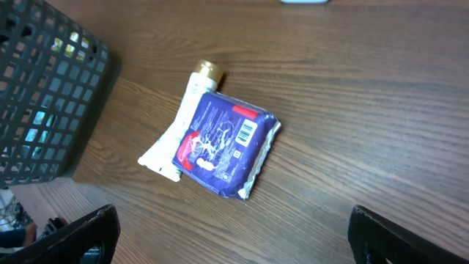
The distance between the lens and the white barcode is thirty-two centimetres.
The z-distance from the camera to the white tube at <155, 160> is forty-one centimetres.
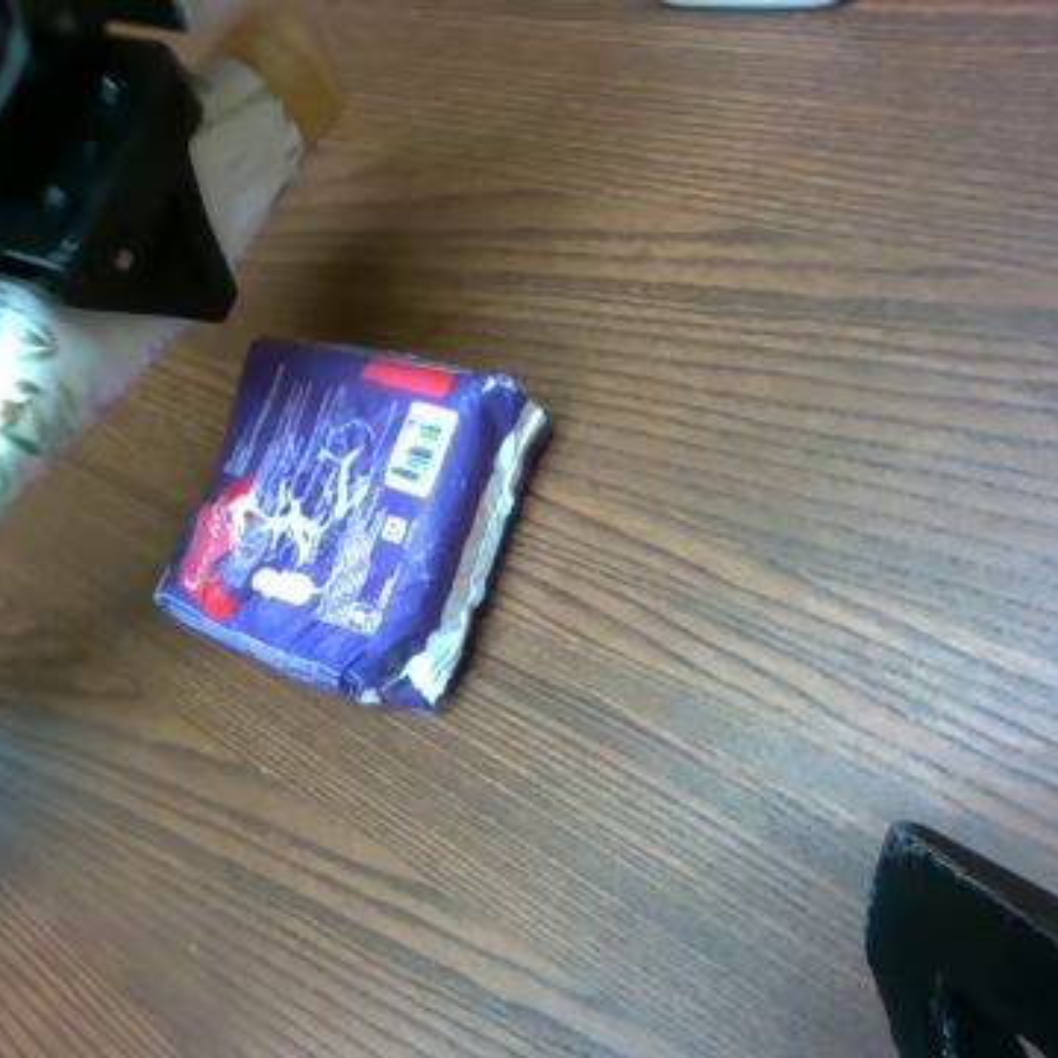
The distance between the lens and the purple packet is thirty-six centimetres.
